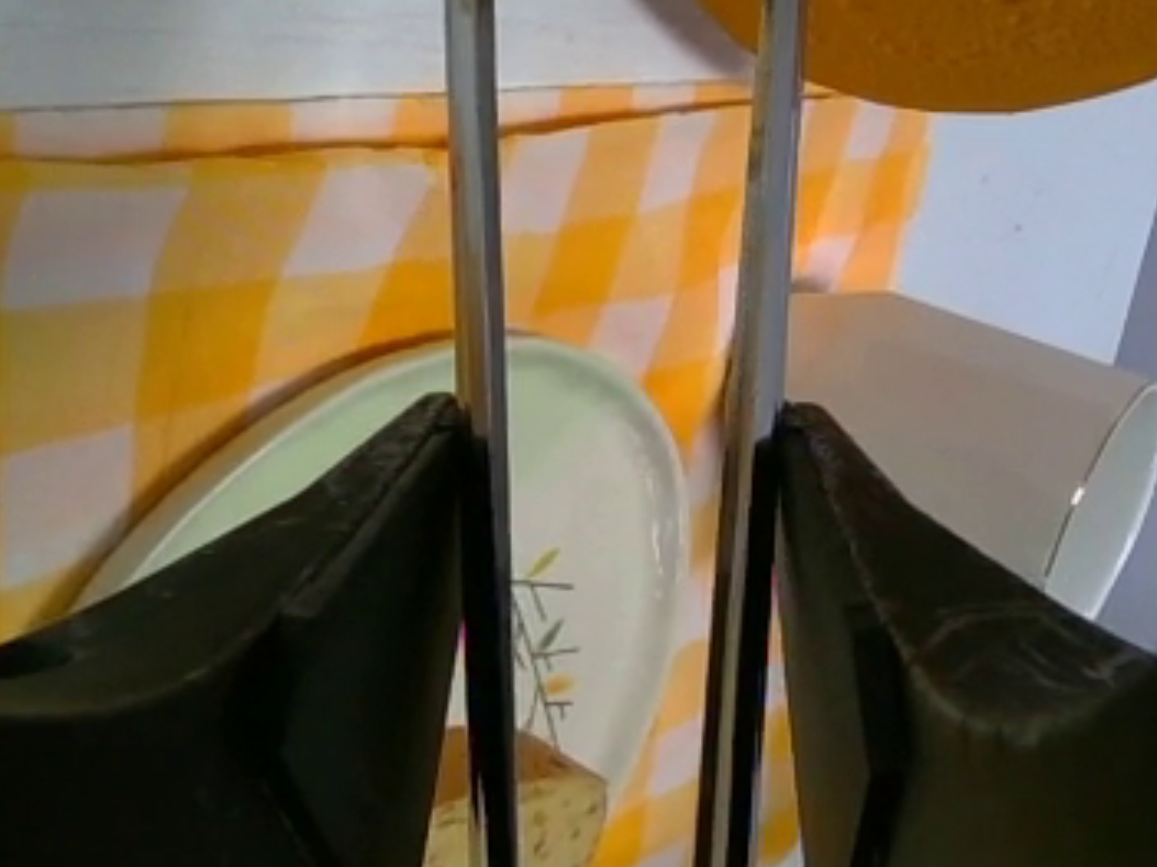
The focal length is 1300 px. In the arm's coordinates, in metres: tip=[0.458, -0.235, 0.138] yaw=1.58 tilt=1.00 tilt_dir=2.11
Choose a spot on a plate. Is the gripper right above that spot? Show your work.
Plate: pixel (594, 453)
Going straight down, the gripper lands at: (121, 221)
Error right in the image ~ 0.115 m
Error up in the image ~ -0.105 m
Image right, in the arm's axes = (cos(yaw), sin(yaw)) = (cos(1.58), sin(1.58)) = (-0.009, 1.000)
Image up, in the arm's axes = (-sin(yaw), cos(yaw)) = (-1.000, -0.009)
Move = error right * image right + error up * image up = 0.115 * (-0.009, 1.000) + (-0.105) * (-1.000, -0.009) = (0.104, 0.116) m
New position = tip + move = (0.458, -0.235) + (0.104, 0.116) = (0.562, -0.119) m
Length of the move = sqrt(0.104**2 + 0.116**2) = 0.156 m
Lined up (within 0.02 m)? 0.156 >= 0.02, so no
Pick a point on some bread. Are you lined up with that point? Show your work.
Bread: pixel (571, 815)
Going straight down, the gripper lands at: (121, 221)
Error right in the image ~ 0.078 m
Error up in the image ~ -0.189 m
Image right, in the arm's axes = (cos(yaw), sin(yaw)) = (cos(1.58), sin(1.58)) = (-0.009, 1.000)
Image up, in the arm's axes = (-sin(yaw), cos(yaw)) = (-1.000, -0.009)
Move = error right * image right + error up * image up = 0.078 * (-0.009, 1.000) + (-0.189) * (-1.000, -0.009) = (0.188, 0.080) m
New position = tip + move = (0.458, -0.235) + (0.188, 0.080) = (0.646, -0.155) m
Length of the move = sqrt(0.188**2 + 0.080**2) = 0.204 m
Lined up (within 0.02 m)? 0.204 >= 0.02, so no
